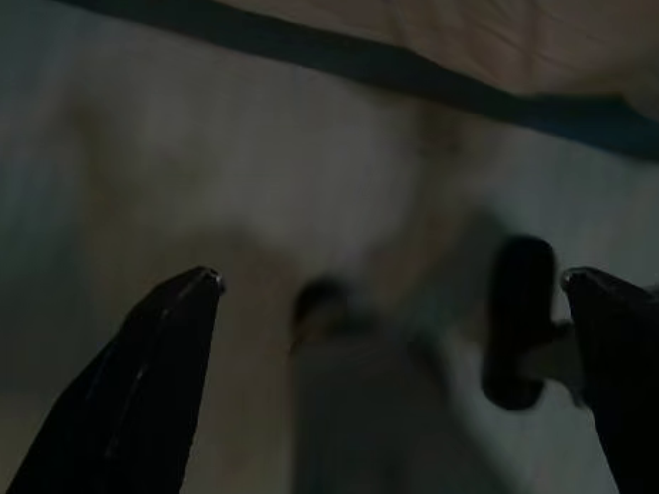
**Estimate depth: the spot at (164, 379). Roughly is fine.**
Roughly 9 cm.

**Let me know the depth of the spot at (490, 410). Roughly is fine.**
Roughly 61 cm.

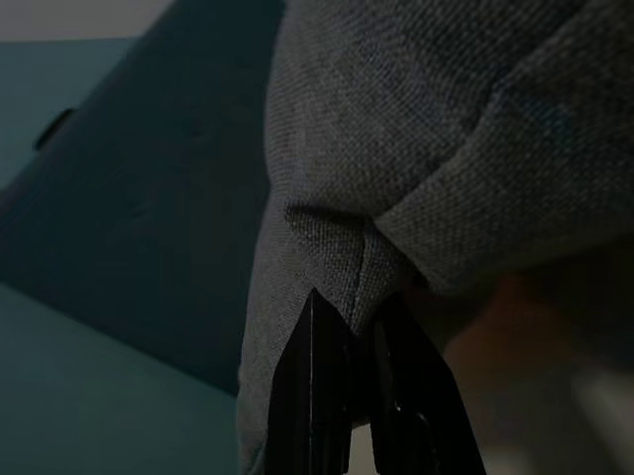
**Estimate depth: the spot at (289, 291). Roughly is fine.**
Roughly 10 cm.

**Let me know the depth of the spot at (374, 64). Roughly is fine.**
Roughly 6 cm.

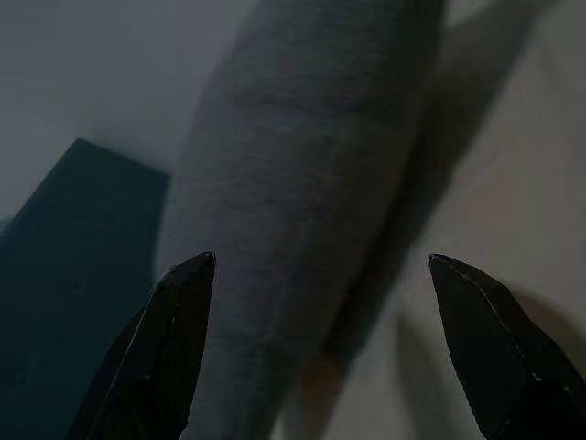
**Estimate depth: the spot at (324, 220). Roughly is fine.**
Roughly 13 cm.

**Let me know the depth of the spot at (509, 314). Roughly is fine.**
Roughly 8 cm.

